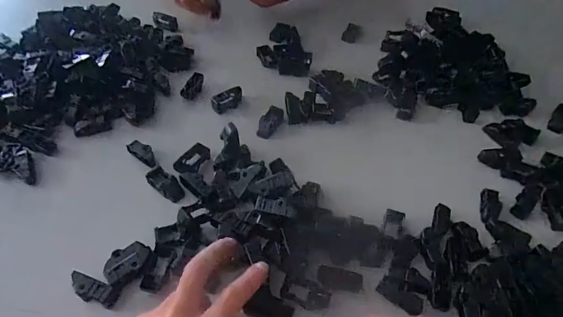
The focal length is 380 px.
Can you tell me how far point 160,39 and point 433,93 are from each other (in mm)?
449

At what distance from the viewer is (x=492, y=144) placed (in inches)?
20.64

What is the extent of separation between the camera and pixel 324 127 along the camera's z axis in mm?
558

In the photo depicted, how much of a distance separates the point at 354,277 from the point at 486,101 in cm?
36.3

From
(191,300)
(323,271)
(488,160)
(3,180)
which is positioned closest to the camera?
(191,300)

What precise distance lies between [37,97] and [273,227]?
0.374 metres

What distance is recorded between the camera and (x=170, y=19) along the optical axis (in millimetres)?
670

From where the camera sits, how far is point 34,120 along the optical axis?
0.501 m

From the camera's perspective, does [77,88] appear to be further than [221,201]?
Yes

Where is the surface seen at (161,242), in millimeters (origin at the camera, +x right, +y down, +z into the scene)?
(-129, 90, 409)

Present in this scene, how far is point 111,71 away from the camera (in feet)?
1.783

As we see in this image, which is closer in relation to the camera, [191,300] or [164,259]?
[191,300]

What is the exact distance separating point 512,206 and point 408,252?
16.3cm

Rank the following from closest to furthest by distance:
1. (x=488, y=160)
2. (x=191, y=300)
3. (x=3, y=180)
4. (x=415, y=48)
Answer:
(x=191, y=300) → (x=3, y=180) → (x=488, y=160) → (x=415, y=48)

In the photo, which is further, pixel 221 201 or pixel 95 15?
pixel 95 15

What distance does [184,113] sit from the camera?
1.792 ft

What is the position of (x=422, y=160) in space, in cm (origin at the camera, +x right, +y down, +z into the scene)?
(20.0, 0.3, 54.1)

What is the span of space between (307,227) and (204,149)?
0.174m

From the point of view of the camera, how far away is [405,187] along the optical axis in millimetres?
542

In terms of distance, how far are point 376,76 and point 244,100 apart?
214mm

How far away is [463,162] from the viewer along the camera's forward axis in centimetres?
52.2

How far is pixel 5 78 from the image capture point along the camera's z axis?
0.553m

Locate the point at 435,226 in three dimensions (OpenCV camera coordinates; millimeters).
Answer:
(178, 78, 442)
